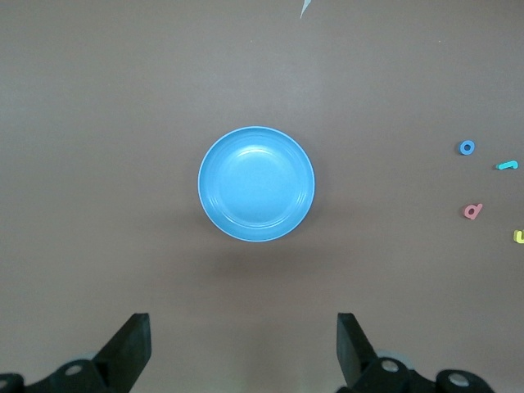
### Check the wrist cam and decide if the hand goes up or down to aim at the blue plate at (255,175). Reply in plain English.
It has to go up to point at the blue plate at (255,175).

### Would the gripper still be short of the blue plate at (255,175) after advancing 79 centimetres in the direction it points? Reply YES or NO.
NO

